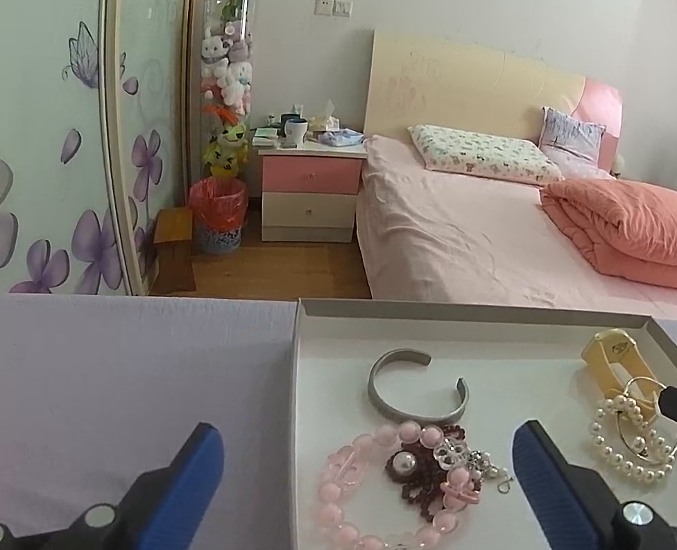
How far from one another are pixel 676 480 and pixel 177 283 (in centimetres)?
167.3

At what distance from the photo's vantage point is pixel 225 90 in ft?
5.73

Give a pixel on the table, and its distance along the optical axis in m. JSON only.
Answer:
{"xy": [60, 422], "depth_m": 0.222}

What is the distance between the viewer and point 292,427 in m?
0.21

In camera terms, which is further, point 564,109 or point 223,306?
point 564,109

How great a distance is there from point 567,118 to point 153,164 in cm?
199.9

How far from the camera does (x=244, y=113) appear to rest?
1867mm

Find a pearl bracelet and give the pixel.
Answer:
[632, 456]

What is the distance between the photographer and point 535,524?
0.617ft

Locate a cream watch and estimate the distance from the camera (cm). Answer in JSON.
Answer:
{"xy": [614, 356], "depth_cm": 29.5}

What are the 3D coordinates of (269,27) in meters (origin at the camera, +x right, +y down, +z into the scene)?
(-0.350, -1.207, 1.803)

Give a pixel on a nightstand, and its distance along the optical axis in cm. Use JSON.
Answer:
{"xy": [309, 193], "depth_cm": 189.6}

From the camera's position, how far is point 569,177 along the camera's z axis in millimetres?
1820

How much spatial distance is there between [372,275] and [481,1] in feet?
5.11

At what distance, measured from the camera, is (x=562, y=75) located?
1914mm

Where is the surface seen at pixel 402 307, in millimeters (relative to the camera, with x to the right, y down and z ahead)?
(47, 24, 310)

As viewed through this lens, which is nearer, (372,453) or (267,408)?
(372,453)

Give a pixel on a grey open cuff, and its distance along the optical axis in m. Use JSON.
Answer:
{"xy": [417, 394], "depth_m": 0.272}

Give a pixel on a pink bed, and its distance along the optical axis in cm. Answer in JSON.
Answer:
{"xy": [476, 234], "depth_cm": 124.1}

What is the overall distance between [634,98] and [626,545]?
9.499ft

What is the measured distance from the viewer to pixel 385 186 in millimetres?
1559

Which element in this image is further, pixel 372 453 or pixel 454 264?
pixel 454 264

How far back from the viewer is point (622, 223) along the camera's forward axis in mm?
1044
